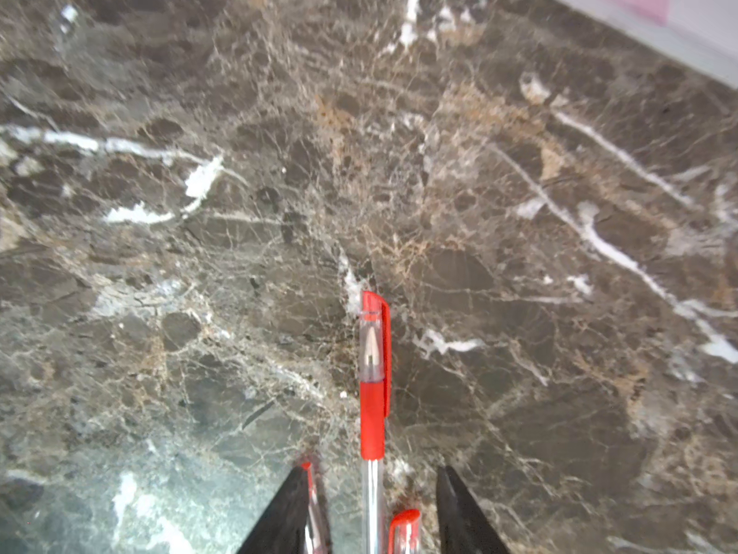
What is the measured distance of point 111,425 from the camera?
5.28 inches

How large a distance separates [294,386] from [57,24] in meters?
0.19

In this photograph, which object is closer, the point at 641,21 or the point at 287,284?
the point at 287,284

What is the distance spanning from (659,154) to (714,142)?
3.1 centimetres

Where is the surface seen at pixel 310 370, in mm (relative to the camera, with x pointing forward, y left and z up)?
(140, 26, -39)

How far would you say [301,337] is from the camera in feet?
0.46

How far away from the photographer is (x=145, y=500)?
5.22 inches

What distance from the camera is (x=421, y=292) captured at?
0.475 ft

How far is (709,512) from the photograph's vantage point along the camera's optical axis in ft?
0.47

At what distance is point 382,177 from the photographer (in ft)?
0.49

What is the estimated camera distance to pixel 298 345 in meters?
0.14

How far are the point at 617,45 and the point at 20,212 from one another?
29.7 centimetres

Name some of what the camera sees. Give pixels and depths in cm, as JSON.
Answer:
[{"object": "red pen", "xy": [373, 416], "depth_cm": 13.7}]

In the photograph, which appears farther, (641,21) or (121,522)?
(641,21)

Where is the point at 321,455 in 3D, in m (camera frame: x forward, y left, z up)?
(0.137, 0.021, -0.074)

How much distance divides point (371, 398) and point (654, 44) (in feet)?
0.73

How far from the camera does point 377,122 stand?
0.15 m
